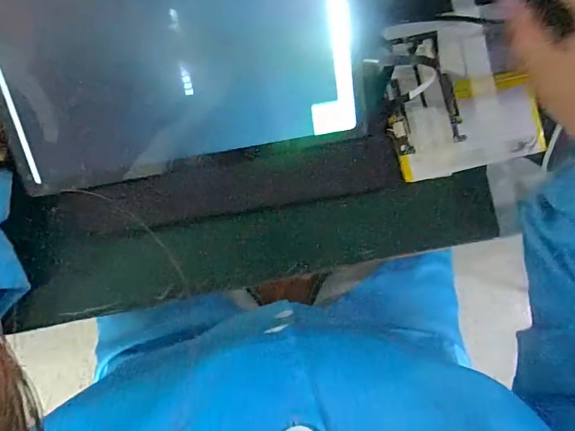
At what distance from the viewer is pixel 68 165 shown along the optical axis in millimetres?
284

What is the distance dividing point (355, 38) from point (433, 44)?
0.066m

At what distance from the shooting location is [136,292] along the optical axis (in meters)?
0.316

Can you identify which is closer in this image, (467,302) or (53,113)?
(53,113)

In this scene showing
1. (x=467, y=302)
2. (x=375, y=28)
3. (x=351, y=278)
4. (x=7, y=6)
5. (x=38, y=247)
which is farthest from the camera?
(x=467, y=302)

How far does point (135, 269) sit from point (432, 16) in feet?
1.017

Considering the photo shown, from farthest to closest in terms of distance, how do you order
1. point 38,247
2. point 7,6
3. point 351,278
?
1. point 351,278
2. point 38,247
3. point 7,6

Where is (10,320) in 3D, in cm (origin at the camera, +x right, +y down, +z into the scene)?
(-20.0, 7.6, 30.3)

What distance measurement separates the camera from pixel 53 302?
30.7 centimetres

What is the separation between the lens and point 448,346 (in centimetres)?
51.4

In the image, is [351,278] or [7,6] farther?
[351,278]

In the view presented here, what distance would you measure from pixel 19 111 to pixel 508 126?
36.5cm

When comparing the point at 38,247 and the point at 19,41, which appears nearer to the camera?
the point at 19,41

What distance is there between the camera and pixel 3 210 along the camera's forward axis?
0.280 meters

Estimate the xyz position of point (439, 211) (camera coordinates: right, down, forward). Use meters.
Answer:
(0.122, -0.003, 0.336)

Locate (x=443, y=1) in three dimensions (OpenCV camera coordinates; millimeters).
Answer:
(129, -177, 345)

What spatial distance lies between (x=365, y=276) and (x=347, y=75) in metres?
0.293

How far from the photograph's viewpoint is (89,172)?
0.288 meters

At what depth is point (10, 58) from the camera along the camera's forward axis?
0.854 ft

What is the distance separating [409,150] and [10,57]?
0.284 meters

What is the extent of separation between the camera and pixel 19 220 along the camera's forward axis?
0.938ft

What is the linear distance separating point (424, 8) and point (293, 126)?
155 millimetres

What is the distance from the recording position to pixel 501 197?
1.137 ft
